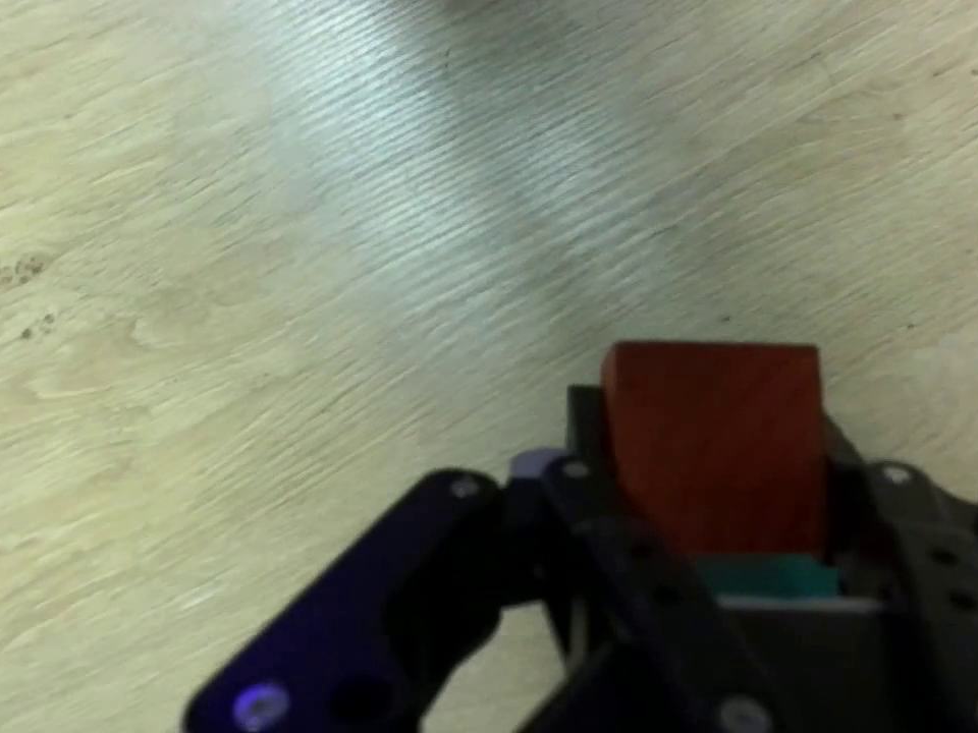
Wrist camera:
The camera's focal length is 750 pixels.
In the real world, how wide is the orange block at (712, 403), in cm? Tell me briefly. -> From the image, the width of the orange block at (712, 403) is estimated at 4.0 cm.
